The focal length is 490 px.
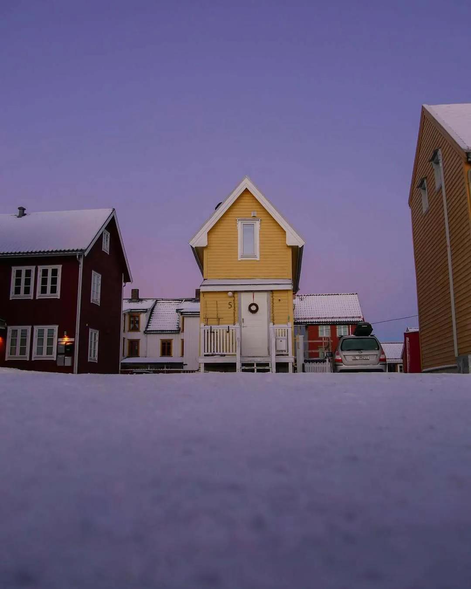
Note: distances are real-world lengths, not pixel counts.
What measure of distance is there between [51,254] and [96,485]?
2105 cm

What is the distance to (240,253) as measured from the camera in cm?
1847

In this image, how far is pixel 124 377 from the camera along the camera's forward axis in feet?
16.4

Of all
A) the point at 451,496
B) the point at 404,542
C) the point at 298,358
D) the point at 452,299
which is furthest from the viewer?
the point at 298,358

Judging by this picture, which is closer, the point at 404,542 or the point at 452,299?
the point at 404,542

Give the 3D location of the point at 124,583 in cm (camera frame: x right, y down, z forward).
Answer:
(-30, 78, 133)

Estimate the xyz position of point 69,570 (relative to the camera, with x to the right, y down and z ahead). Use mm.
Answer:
(-466, 776, 1386)

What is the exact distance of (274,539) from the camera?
1514mm

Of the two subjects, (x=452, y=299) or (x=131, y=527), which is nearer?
(x=131, y=527)

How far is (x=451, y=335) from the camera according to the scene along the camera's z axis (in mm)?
13484

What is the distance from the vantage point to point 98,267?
934 inches

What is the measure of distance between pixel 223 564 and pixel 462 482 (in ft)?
3.39

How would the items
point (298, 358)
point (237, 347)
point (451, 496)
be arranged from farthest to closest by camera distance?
point (298, 358), point (237, 347), point (451, 496)

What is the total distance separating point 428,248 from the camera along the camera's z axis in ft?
51.8

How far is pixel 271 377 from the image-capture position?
4.52 m

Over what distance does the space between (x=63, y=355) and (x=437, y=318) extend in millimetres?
14571

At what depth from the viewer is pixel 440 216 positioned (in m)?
14.2

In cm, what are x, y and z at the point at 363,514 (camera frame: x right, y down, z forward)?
(43, 74, 165)

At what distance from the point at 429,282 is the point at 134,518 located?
15793 millimetres

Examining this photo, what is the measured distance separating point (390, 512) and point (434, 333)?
14.9 m

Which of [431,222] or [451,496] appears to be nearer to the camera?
[451,496]

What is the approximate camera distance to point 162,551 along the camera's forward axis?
1.46m

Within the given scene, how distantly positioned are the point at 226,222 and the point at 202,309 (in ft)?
11.4
